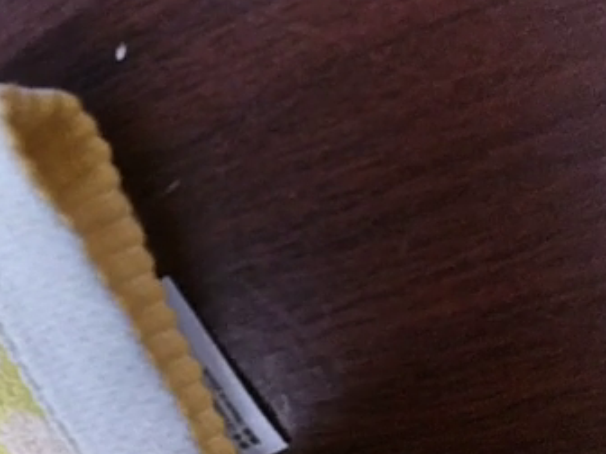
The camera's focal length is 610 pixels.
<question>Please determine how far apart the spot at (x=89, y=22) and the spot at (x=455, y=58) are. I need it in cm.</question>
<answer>5.0 cm</answer>
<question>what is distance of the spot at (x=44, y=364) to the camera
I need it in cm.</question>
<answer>7.5 cm</answer>
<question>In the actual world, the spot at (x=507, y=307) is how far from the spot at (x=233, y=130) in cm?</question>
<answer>4.1 cm</answer>
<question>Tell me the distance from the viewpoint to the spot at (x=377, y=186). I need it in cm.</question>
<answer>7.5 cm</answer>
